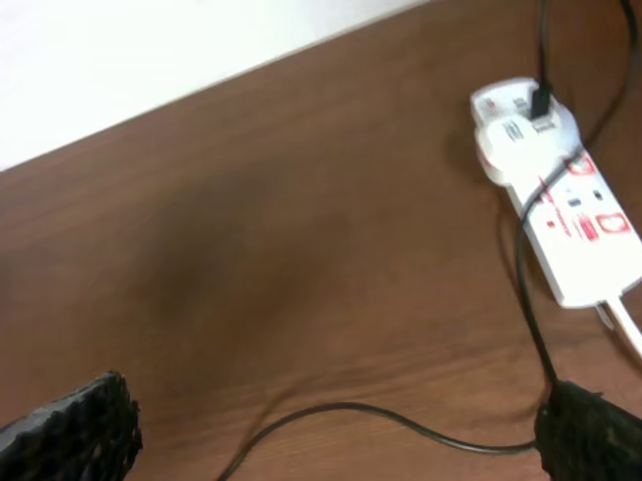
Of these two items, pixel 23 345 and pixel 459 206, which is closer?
pixel 459 206

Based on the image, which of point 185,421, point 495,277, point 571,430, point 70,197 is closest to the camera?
point 571,430

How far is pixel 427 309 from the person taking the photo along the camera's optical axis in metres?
0.343

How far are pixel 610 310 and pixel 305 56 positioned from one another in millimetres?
430

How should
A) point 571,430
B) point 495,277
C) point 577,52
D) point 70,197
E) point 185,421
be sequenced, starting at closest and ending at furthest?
1. point 571,430
2. point 495,277
3. point 185,421
4. point 577,52
5. point 70,197

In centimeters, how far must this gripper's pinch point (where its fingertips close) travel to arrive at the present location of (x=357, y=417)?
24.9

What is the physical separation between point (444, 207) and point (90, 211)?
413mm

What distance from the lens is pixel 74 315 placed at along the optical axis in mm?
461

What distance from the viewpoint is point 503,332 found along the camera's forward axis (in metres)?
0.317

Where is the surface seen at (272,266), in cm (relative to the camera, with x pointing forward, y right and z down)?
(41.0, -4.5, 2.4)

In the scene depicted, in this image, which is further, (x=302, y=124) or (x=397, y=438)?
(x=302, y=124)

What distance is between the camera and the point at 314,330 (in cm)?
36.6

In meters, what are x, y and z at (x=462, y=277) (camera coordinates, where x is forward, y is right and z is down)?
(0.346, 0.114, 0.030)

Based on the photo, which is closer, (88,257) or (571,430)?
(571,430)

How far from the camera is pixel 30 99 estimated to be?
1.795 feet

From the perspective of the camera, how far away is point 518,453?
0.916ft

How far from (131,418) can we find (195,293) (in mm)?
335

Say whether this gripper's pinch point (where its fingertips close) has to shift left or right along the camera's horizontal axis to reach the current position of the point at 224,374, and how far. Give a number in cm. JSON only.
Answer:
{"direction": "left", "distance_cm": 8.6}

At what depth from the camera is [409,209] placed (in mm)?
391

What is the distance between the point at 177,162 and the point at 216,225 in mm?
118

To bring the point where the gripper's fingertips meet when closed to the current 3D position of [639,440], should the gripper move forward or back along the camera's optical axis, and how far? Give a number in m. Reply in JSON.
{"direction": "back", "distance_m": 0.031}

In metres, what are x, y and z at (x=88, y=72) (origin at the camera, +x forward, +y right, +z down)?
(0.529, -0.277, -0.201)

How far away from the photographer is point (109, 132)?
593 millimetres

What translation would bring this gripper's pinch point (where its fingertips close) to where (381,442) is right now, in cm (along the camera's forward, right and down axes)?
(21.5, 4.0, 11.1)

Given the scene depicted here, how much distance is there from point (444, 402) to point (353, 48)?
1.341ft

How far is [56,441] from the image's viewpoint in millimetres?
73

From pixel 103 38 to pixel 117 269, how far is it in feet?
0.860
